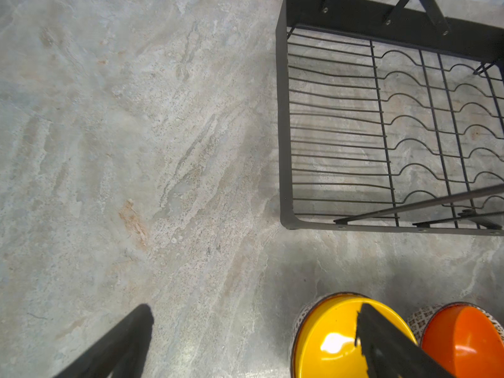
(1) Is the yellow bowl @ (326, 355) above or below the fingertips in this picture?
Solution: Below
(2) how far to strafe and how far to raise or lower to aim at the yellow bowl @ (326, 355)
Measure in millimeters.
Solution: Right by 71 mm, down by 135 mm
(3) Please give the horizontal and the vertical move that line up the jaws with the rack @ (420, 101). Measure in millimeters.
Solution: Right by 277 mm, up by 60 mm
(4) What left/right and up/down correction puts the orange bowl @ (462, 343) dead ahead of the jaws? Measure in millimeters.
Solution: Right by 228 mm, down by 150 mm
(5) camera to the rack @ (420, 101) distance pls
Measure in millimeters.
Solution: 346 mm
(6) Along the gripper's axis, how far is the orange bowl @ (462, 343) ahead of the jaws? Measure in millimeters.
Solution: 73 mm
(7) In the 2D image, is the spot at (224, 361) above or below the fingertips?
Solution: Below
